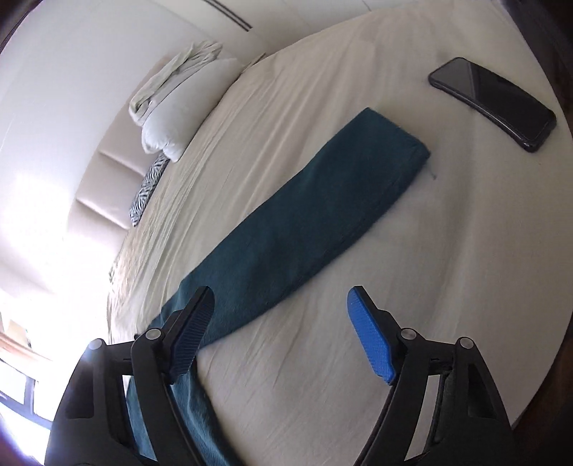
1. Can you estimate how far the spot at (463, 306) is from the spot at (181, 199), in mm?
702 millimetres
2. Can you estimate how far the spot at (173, 179) is from the spot at (397, 128), in mm?
922 millimetres
3. Can you estimate how far the spot at (332, 150) is from the spot at (99, 134), in mm?
1868 millimetres
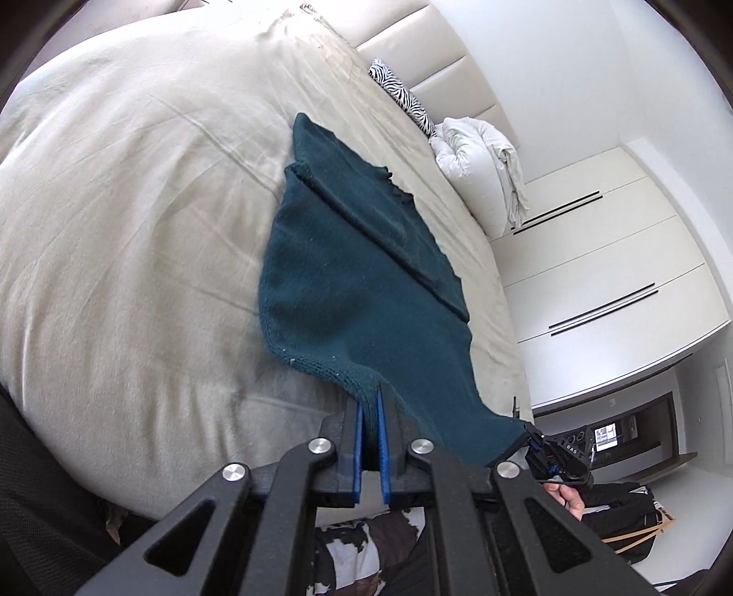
4. Can you estimate how far the spot at (575, 345) is from the spot at (198, 174), in mm?
2033 millimetres
5. Can you estimate how far the spot at (504, 238) is from the spot at (362, 306), in mm?
2211 millimetres
6. Can you estimate how far the spot at (338, 242) is from the spot at (227, 384), in mm?
190 millimetres
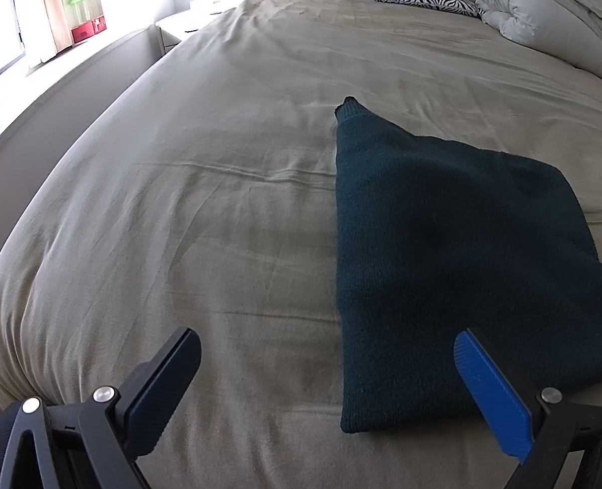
7. Can you estimate how far the spot at (462, 461) is from the spot at (348, 248), in mm?
151 millimetres
8. Can you estimate how far the spot at (125, 252) is from the spot at (126, 14), in mm?
2044 millimetres
9. Can you estimate how far the spot at (113, 184) is from the spot at (182, 234), in mm?
122 millimetres
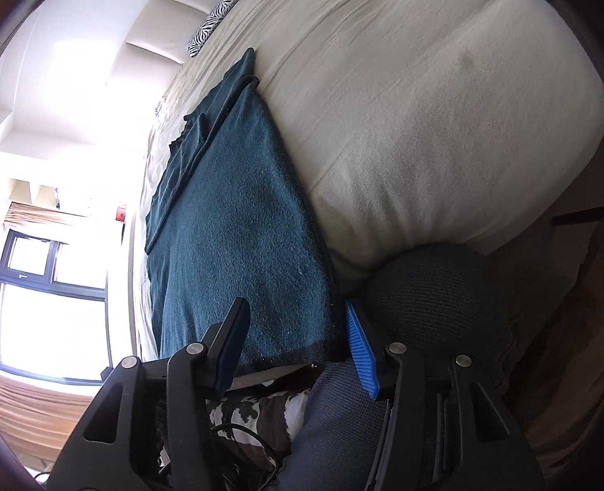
10. Can you estimate how far the spot at (253, 105) is from the spot at (177, 63), in mm?
1688 millimetres
11. Can you estimate how far the spot at (131, 334) is from the spot at (341, 170), in mm?
1695 millimetres
12. Can you estimate how far the spot at (271, 233) is from the spot at (239, 68), in mm?
326 millimetres
